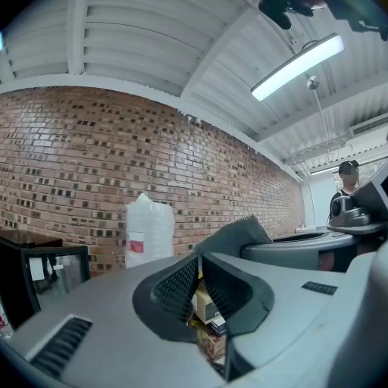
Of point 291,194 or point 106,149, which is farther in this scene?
point 291,194

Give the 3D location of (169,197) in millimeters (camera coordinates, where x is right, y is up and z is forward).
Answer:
(-195, -27, 893)

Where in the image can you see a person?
(347,182)

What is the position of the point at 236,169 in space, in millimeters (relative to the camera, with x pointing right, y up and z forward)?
(558, 324, 1409)

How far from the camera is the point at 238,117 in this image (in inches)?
65.87

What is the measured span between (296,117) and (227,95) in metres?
1.307

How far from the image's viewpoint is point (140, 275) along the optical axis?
2.48 inches

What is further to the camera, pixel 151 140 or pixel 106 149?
pixel 151 140

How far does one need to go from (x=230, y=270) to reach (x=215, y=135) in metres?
1.516

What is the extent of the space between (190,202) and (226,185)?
49.9cm

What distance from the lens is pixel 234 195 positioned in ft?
4.187

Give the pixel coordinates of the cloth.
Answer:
[238,231]

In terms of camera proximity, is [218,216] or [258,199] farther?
[258,199]

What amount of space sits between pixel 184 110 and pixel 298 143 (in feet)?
9.478

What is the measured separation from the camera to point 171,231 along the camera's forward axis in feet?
1.853

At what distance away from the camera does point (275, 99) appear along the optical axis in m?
1.225

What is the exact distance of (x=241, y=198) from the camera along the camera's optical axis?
1.340 metres

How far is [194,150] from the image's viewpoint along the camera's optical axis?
110.7 centimetres

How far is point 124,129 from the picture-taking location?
78.6 cm
